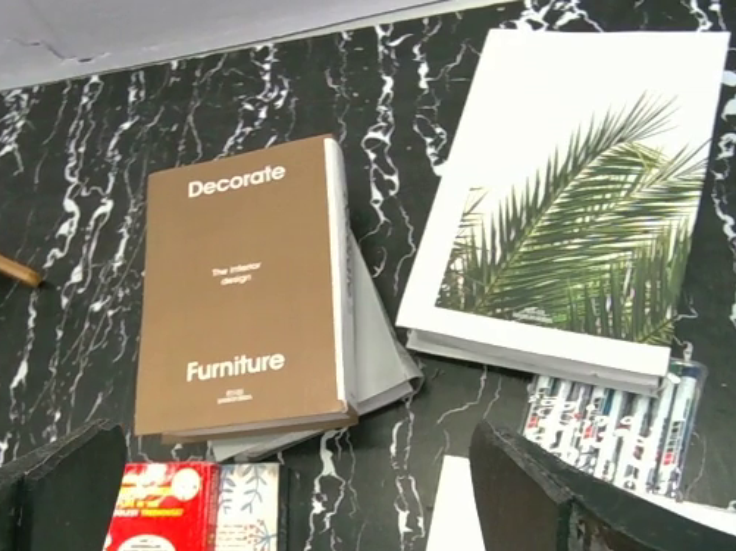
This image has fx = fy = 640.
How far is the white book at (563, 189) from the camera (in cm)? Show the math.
True size ≈ 17.1 cm
Edges: (446, 167), (694, 215)
Apparent size = √((694 - 446)² + (215 - 167)²) = 253 px
Distance = focal length × true size / apparent size = 640 × 17.1 / 253 = 43.3 cm
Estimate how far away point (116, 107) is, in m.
0.691
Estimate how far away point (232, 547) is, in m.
0.461
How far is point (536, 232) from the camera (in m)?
0.439
